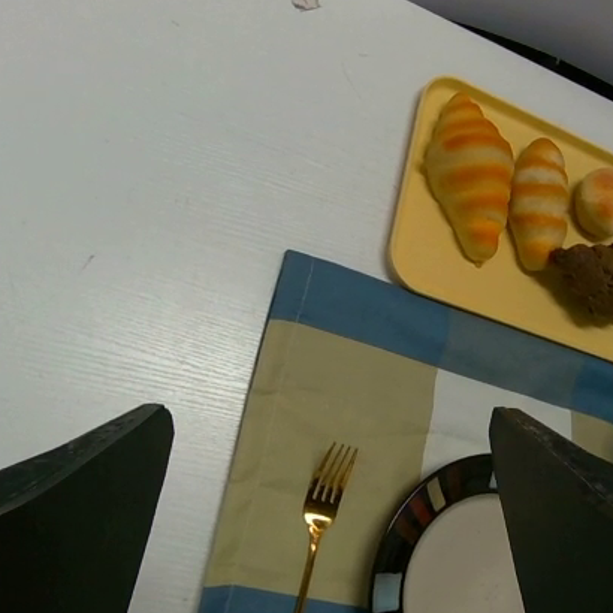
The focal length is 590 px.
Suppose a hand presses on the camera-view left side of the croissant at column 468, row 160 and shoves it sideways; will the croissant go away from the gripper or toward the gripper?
Away from the gripper

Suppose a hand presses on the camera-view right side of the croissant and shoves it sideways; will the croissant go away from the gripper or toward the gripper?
Toward the gripper

